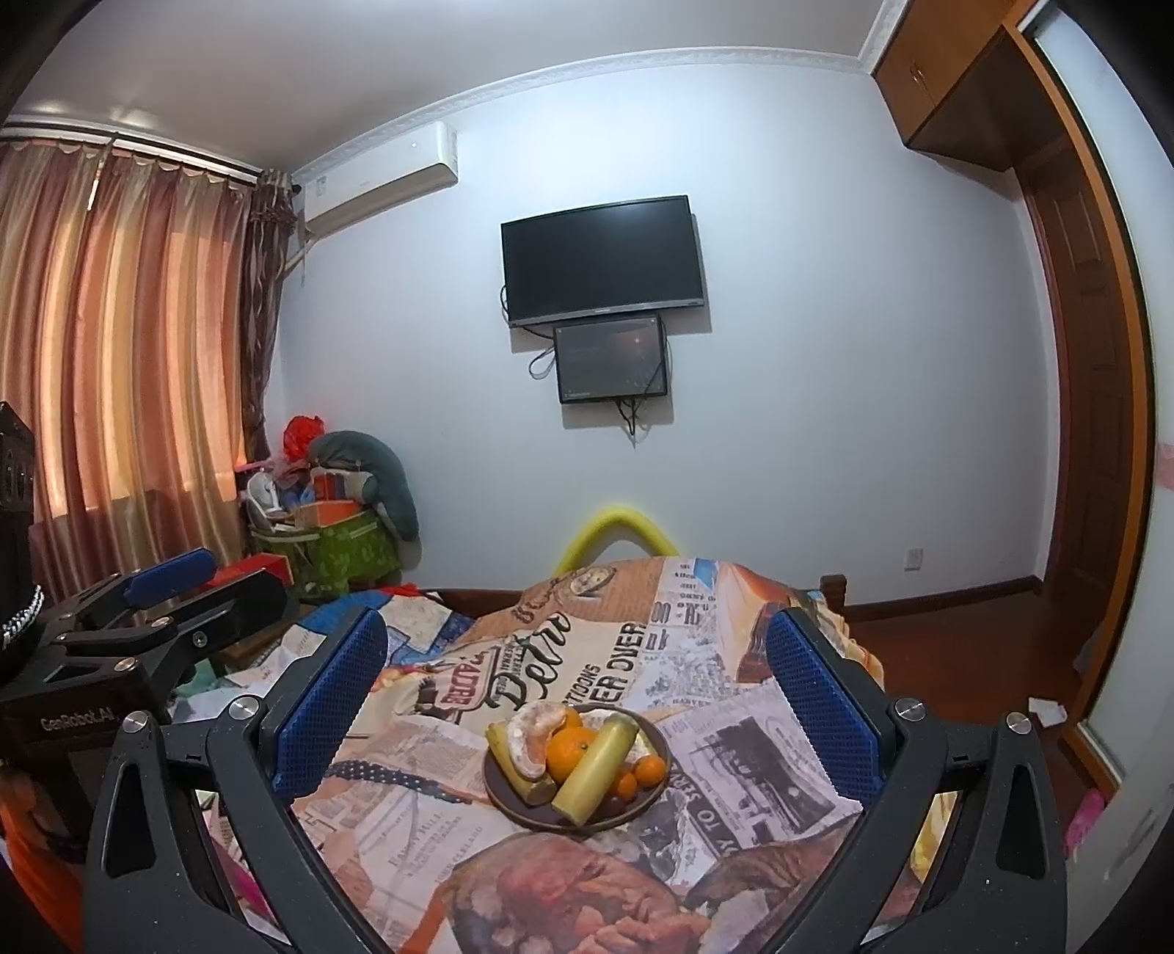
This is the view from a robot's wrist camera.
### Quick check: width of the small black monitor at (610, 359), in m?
0.388 m

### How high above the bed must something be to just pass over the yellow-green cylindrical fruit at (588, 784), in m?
0.078 m

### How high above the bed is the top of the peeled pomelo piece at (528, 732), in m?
0.061 m

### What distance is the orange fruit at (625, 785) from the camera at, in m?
0.352 m

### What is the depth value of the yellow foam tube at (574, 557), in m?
1.768 m

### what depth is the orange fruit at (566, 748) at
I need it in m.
0.385 m

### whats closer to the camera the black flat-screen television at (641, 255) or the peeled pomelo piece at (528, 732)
the peeled pomelo piece

